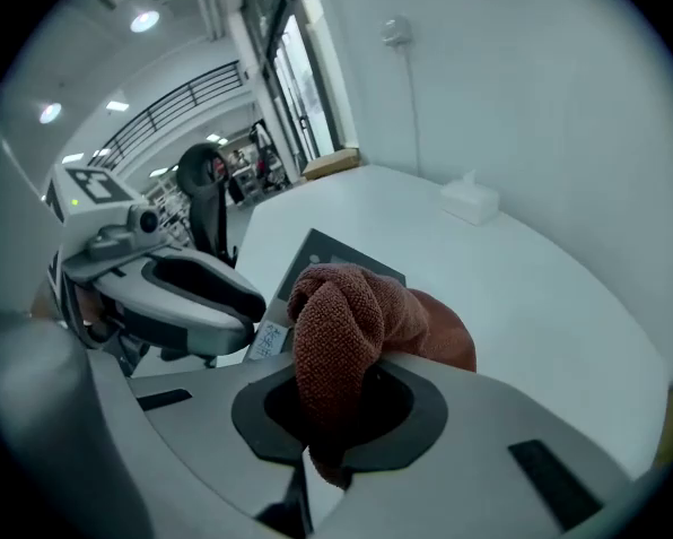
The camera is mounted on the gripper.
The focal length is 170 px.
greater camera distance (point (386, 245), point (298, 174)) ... Point (298, 174)
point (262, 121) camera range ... 270 centimeters
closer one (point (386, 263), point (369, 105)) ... Point (386, 263)
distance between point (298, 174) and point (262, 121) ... 142 centimeters
